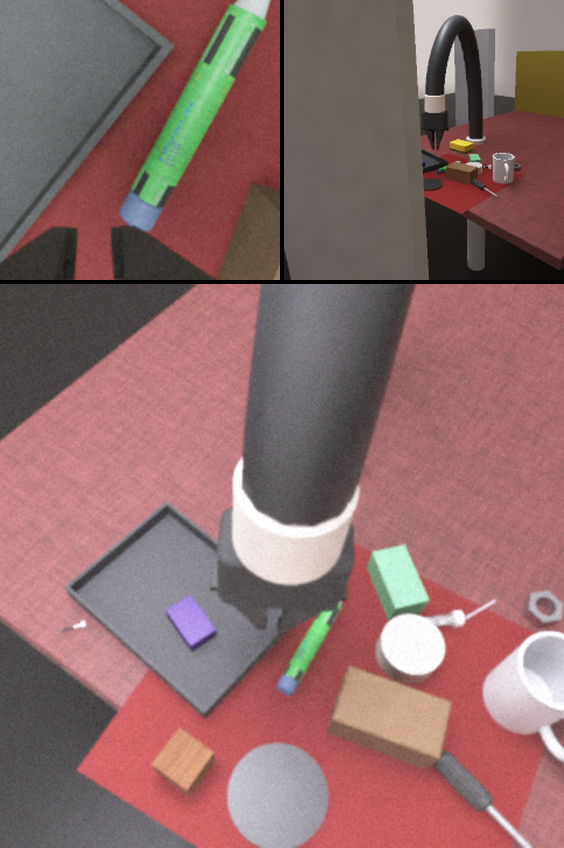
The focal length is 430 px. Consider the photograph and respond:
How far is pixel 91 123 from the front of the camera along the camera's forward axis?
190 millimetres

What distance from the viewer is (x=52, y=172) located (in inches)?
7.66

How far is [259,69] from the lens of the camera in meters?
0.193

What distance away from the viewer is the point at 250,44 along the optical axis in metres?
0.174

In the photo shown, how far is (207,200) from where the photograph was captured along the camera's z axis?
0.208 meters
